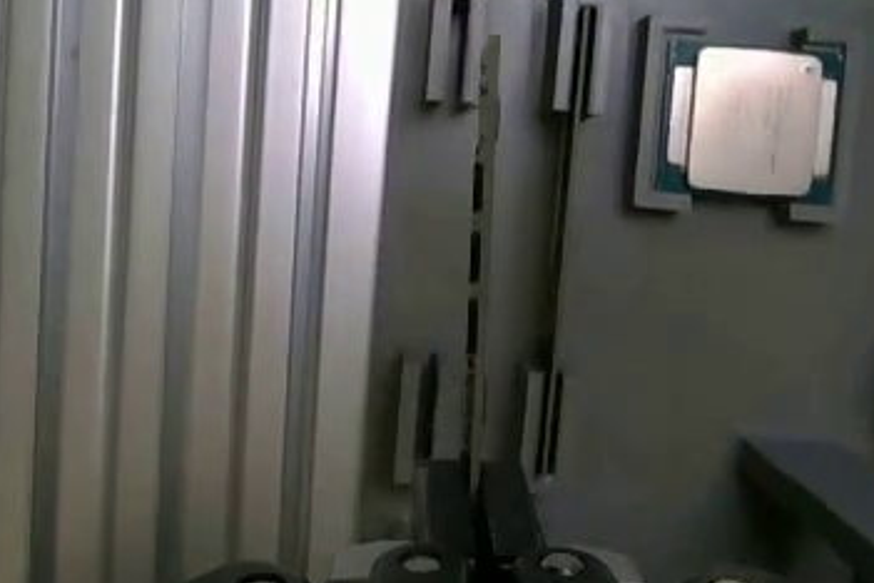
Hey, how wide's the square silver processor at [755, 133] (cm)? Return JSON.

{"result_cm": 3.9}

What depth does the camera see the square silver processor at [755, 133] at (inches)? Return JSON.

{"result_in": 11.1}

